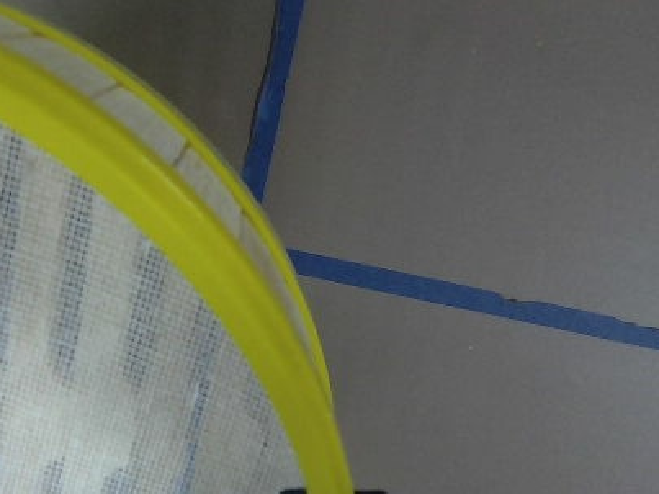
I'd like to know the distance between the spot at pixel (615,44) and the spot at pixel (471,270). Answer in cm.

9.9

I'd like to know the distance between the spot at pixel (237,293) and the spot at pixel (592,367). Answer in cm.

24.5

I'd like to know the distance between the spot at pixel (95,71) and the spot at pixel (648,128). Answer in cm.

22.9

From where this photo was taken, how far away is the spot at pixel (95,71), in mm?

133

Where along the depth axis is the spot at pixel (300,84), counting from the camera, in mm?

285

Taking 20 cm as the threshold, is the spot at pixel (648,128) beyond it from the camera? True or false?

True

